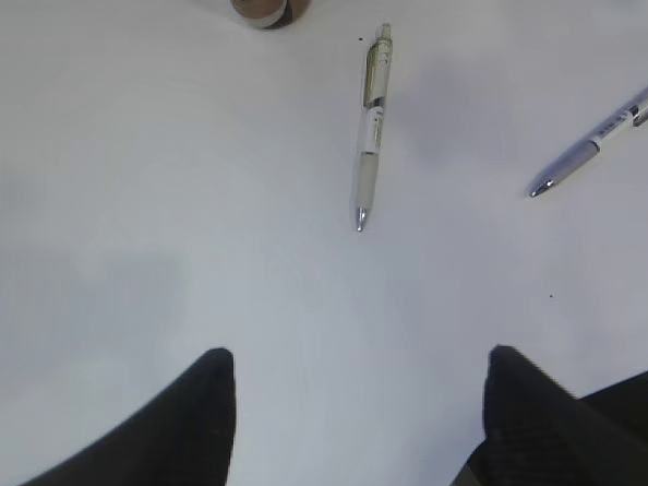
**Question:** Move the end effector until it points at the white pen located at column 379, row 57 — how far in each direction, sideways and vertical?
**Answer:** 1.6 centimeters to the right, 6.0 centimeters up

**Question:** What's the forward offset of the white pen located at column 379, row 57 from the fingertips along the tool axis?
**Answer:** around 29.8 centimeters

